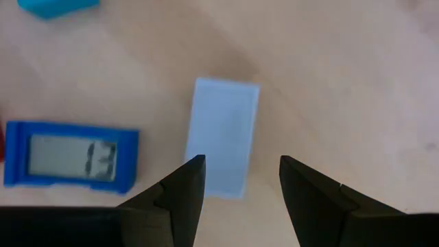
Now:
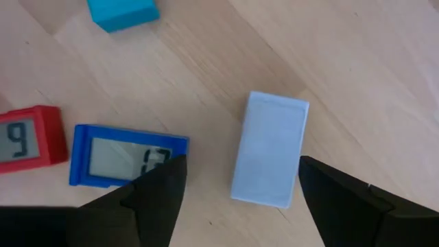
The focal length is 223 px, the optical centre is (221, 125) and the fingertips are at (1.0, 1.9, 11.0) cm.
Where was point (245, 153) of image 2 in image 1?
[194, 143]
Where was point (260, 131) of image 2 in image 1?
[209, 119]
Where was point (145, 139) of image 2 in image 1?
[88, 134]
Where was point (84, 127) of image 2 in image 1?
[17, 123]
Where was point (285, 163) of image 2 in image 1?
[236, 152]
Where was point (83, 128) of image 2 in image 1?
[16, 124]
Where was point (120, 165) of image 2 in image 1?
[64, 162]
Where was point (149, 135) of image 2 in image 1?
[93, 129]
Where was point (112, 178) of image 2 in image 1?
[55, 177]
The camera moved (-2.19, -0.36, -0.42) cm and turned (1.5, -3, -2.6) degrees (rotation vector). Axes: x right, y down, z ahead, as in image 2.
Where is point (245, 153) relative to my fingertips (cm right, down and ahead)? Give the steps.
In image 1: (194, 143)
Lens distortion: small
Without the rotation = (194, 143) rotated by (-1.5, 3, 2.6) degrees = (205, 148)
Parallax in x = 205 - 245 = -40 px
Pixels from centre = 205 - 221 = -16 px
Depth = (focal length * move right - pixels from centre * move ahead) / parallax = (223 * (-2.19) - (-16) * (-0.42)) / (-40) = (-488.37 - 6.72) / (-40) = -495.09 / (-40) = 12.4 cm
Right of the camera = (x - centre x) * depth / focal length = (245 - 221) * 12.4 / 223 = 1.3 cm
Down from the camera = (y - centre y) * depth / focal length = (153 - 125) * 12.4 / 223 = 1.6 cm
From the fingertips = (right, down, depth) - fingertips = (1.3, 1.6, 12.4) - (1.0, 1.9, 11.0) = (0.3, -0.3, 1.4) cm
Between the fingers? maybe
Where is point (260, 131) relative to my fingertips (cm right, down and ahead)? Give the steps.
In image 1: (209, 119)
Lens distortion: small
Without the rotation = (209, 119) rotated by (-1.5, 3, 2.6) degrees = (221, 125)
Parallax in x = 221 - 260 = -39 px
Pixels from centre = 221 - 221 = 0 px
Depth = (focal length * move right - pixels from centre * move ahead) / parallax = (223 * (-2.19) - 0 * (-0.42)) / (-39) = (-488.37 - 0) / (-39) = -488.37 / (-39) = 12.5 cm
Right of the camera = (x - centre x) * depth / focal length = (260 - 221) * 12.5 / 223 = 2.2 cm
Down from the camera = (y - centre y) * depth / focal length = (131 - 125) * 12.5 / 223 = 0.3 cm
From the fingertips = (right, down, depth) - fingertips = (2.2, 0.3, 12.5) - (1.0, 1.9, 11.0) = (1.2, -1.6, 1.5) cm
Between the fingers? no
